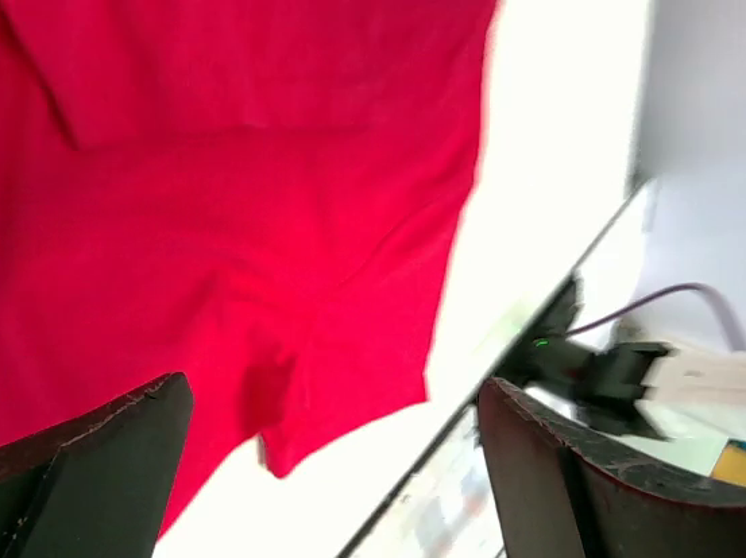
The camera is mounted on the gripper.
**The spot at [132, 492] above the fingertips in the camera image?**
no

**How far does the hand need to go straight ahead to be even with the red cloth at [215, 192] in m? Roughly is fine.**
0.10m

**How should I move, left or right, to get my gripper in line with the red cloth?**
left

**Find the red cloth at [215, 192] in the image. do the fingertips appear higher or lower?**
lower

